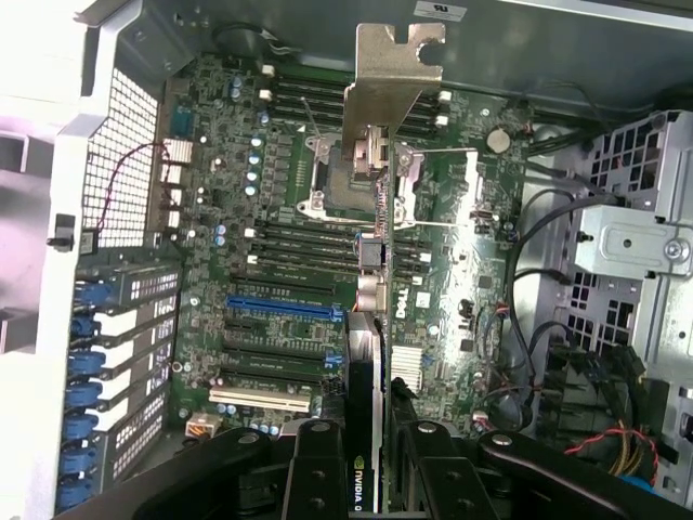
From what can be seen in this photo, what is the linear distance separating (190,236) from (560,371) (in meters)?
0.316

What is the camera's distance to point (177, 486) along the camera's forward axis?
3.25 inches

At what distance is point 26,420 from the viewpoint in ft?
1.277

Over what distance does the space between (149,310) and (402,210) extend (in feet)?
0.701

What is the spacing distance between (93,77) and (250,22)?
123 mm

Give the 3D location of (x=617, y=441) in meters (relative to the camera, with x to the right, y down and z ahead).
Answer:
(0.196, 0.127, 0.303)

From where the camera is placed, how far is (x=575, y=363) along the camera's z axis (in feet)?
1.006

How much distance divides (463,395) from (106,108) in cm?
34.6

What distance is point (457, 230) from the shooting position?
0.372 m

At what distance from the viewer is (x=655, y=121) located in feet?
1.012

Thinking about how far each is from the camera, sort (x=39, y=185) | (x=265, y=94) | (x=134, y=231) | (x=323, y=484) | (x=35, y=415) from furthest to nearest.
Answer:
(x=39, y=185) → (x=265, y=94) → (x=134, y=231) → (x=35, y=415) → (x=323, y=484)

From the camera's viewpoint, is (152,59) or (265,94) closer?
(152,59)

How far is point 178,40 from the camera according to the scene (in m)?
0.283

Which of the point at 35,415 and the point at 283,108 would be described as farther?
the point at 283,108

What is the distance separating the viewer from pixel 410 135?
364 millimetres

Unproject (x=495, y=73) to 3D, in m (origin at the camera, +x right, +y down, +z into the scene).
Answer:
(0.117, -0.149, 0.329)

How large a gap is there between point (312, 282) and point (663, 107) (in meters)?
0.312

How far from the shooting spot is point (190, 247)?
0.367 meters

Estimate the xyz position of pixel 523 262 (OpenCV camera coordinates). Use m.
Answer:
(0.161, -0.002, 0.385)

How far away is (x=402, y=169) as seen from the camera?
36.3cm

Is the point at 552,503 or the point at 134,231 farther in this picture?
the point at 134,231

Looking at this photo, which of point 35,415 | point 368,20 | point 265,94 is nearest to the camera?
point 35,415

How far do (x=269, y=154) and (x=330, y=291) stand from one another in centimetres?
12.9
